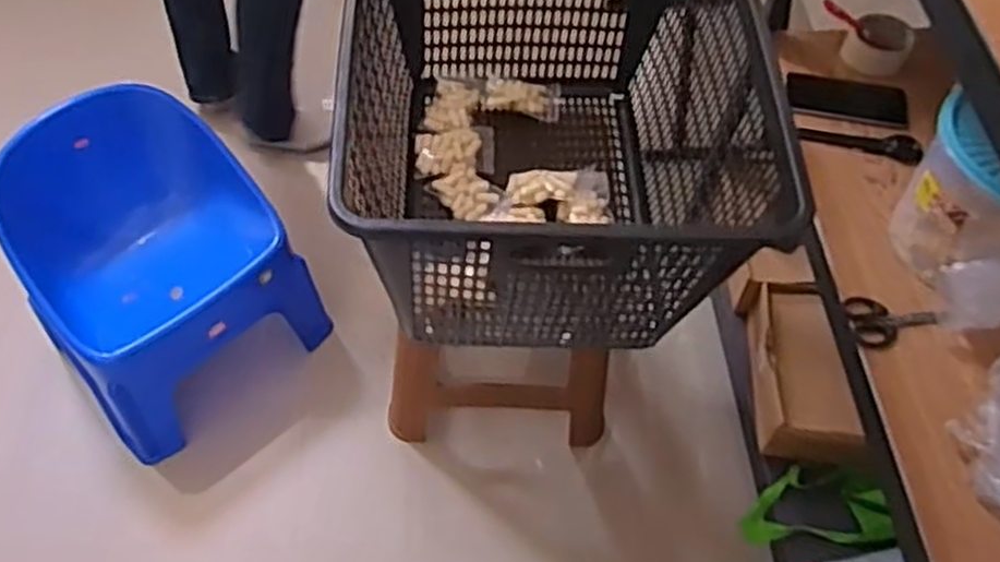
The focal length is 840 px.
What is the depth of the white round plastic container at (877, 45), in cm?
120.5
